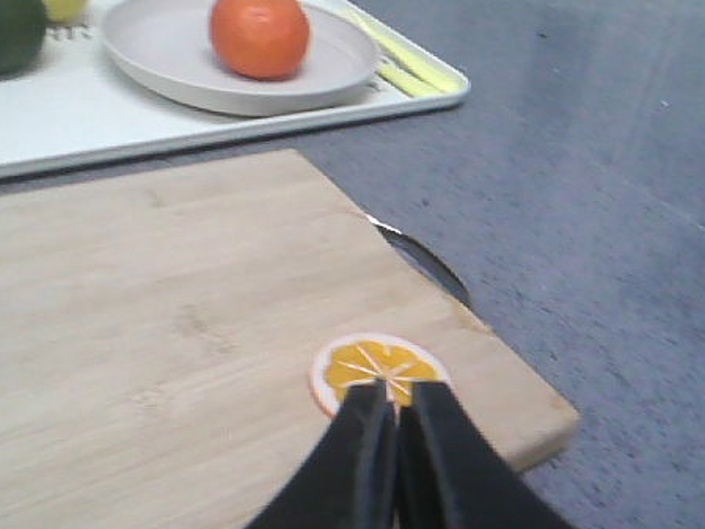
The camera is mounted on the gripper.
(1) How far from point (446, 82) is point (649, 438)?
a. 113 inches
b. 56 inches
c. 28 inches
d. 14 inches
Solution: d
(2) Find the depth of point (222, 3).
a. 35 inches
b. 21 inches
c. 8 inches
d. 13 inches
Solution: b
(3) Is point (649, 438) less than 20 inches from the camera?
a. No
b. Yes
Solution: b
(4) Give me the depth of point (449, 247).
a. 17 inches
b. 31 inches
Solution: a
